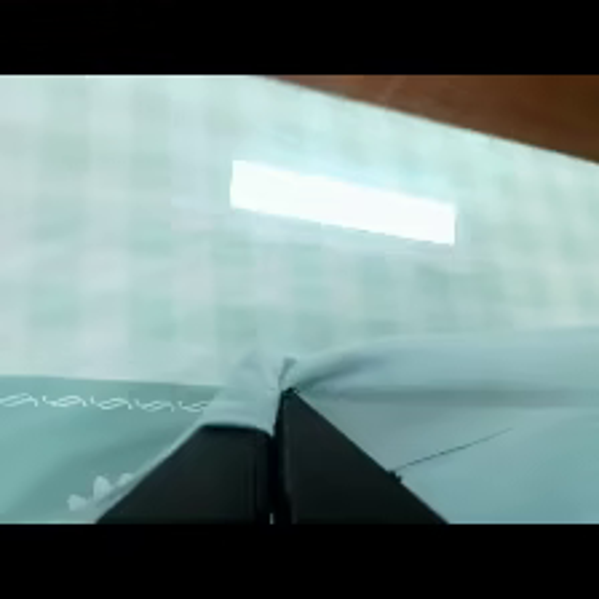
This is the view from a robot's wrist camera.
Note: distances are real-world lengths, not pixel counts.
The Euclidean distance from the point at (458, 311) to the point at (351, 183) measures 18cm.
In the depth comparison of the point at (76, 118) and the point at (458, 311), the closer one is the point at (76, 118).
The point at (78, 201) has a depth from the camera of 55cm.
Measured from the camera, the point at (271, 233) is 62cm away.
